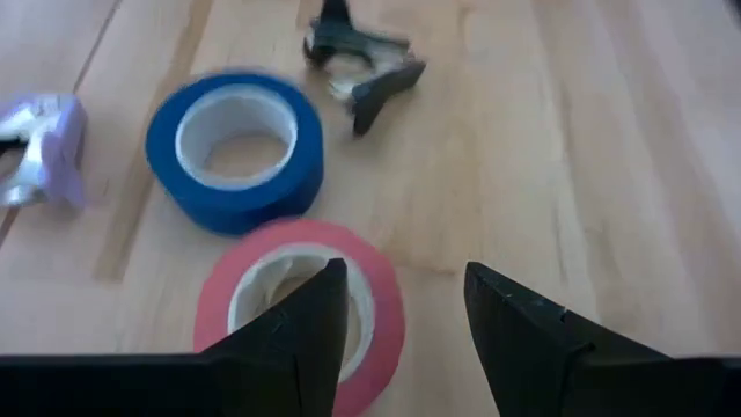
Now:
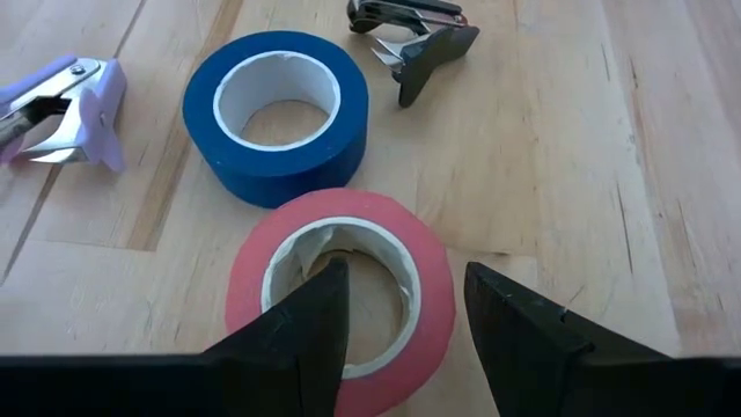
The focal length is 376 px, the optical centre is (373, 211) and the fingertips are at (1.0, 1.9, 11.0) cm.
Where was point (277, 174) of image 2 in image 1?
[239, 208]
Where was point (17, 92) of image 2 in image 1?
out of view
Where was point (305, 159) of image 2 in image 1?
[265, 193]
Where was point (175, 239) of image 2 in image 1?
[141, 270]
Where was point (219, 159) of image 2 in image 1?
[183, 194]
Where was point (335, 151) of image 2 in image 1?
[293, 184]
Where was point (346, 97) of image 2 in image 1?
[302, 134]
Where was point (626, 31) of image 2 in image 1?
[558, 60]
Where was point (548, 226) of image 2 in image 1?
[491, 243]
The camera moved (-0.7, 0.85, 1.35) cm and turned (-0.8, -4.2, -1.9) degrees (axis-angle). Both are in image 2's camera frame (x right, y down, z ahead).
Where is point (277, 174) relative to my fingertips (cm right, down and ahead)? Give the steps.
Same point in image 1: (239, 208)
Lens distortion: small
Without the rotation = (239, 208) rotated by (0.8, 4.2, 1.9) degrees = (270, 199)
Parallax in y = 199 - 174 = 25 px
Pixels from centre = 199 - 211 = -12 px
Depth = (focal length * move down - pixels from centre * move ahead) / parallax = (376 * 0.85 - (-12) * 1.35) / 25 = (319.6 - (-16.2)) / 25 = 335.8 / 25 = 13.4 cm
Right of the camera = (x - centre x) * depth / focal length = (277 - 373) * 13.4 / 376 = -3.4 cm
Down from the camera = (y - centre y) * depth / focal length = (174 - 211) * 13.4 / 376 = -1.3 cm
Offset = (right, down, depth) - fingertips = (-3.4, -1.3, 13.4) - (1.0, 1.9, 11.0) = (-4.4, -3.2, 2.4) cm
If I closed now, would that point be between the fingertips? no
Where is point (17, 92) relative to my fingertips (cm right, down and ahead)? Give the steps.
Same point in image 1: out of view, so can't triangulate
Depth by eye: about 14.4 cm
Right of the camera: about -13.8 cm
Down from the camera: about -4.6 cm
Offset = (right, down, depth) - fingertips = (-13.8, -4.6, 14.4) - (1.0, 1.9, 11.0) = (-14.8, -6.5, 3.4) cm
If I closed now, would that point be between the fingertips? no
